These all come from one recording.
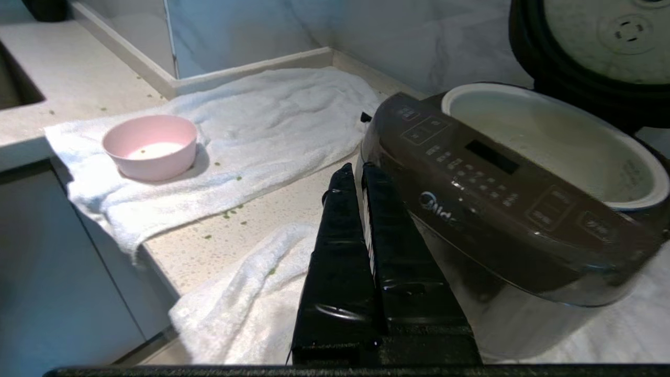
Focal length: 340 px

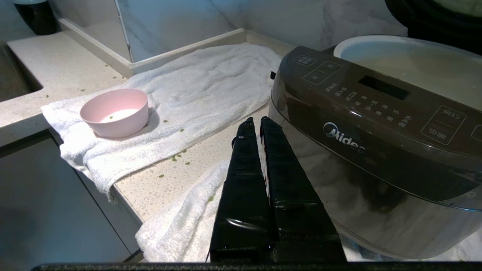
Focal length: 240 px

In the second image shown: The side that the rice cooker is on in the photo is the right.
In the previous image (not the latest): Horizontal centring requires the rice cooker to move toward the left.
